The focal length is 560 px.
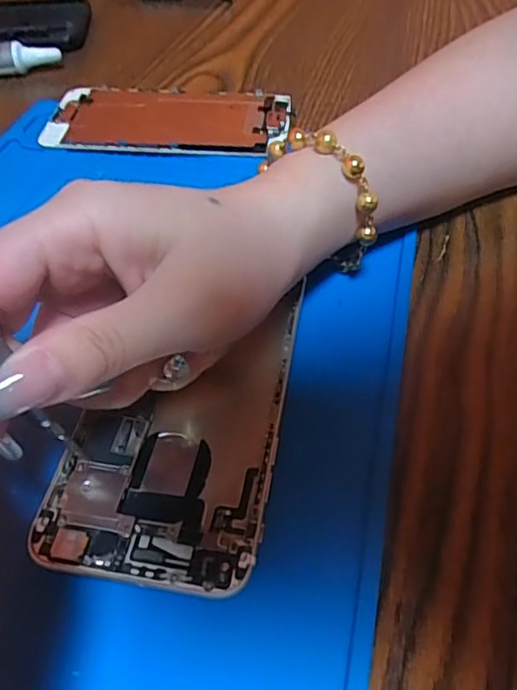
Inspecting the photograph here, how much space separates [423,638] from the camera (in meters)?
0.155

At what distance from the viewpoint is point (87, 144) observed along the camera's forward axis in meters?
0.299

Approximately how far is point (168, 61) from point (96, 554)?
32.6 cm

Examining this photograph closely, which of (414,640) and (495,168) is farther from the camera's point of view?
(495,168)

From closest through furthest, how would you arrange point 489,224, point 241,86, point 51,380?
point 51,380, point 489,224, point 241,86

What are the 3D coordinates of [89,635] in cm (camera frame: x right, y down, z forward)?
(-4.5, 7.8, 15.5)

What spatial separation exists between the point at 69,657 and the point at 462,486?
125mm

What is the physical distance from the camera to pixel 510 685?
14.7 centimetres

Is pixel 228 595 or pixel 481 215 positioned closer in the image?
pixel 228 595

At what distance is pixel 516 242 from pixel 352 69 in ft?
0.599

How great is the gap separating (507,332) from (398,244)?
0.205 feet

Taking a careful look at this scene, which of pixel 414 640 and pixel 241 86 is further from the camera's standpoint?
pixel 241 86

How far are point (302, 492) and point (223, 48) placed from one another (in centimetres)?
33.0

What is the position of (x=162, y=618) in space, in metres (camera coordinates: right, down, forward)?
(-0.026, 0.074, 0.156)

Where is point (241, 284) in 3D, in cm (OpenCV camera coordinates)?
(-0.5, -1.8, 16.4)

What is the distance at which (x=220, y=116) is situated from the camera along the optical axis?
31.4 centimetres

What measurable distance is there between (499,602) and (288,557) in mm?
60

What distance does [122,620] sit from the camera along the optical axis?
0.156 metres

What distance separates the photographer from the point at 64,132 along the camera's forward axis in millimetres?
309

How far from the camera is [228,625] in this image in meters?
0.155

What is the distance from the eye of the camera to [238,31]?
40.2 centimetres

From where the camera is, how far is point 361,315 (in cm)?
22.6

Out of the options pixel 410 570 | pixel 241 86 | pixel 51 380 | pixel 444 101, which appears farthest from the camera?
pixel 241 86
